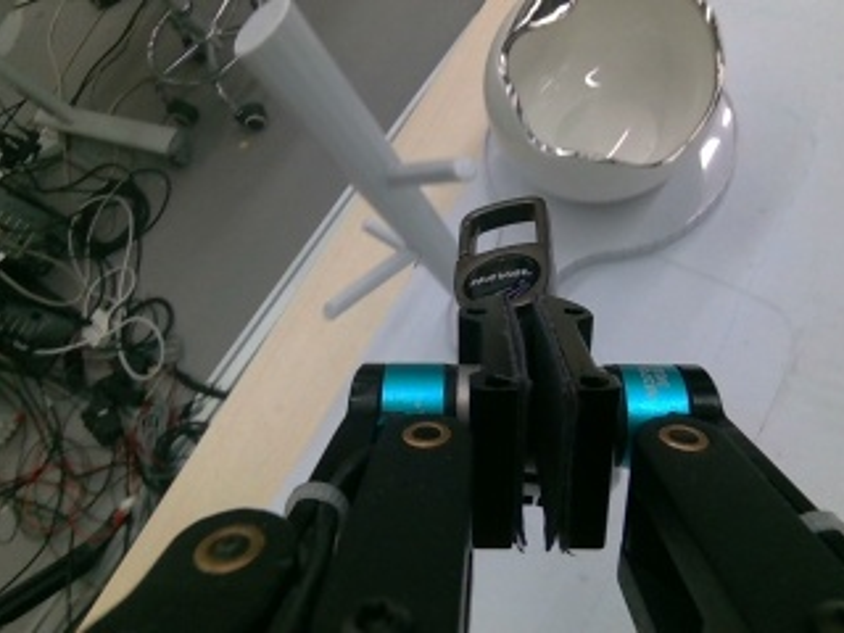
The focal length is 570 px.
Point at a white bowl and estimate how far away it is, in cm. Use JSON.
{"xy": [605, 67], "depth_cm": 37.2}
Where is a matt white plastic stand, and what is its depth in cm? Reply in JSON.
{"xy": [283, 56], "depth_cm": 14.4}
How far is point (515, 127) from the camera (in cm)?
31.5
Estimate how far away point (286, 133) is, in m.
1.33
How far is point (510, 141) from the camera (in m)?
0.33
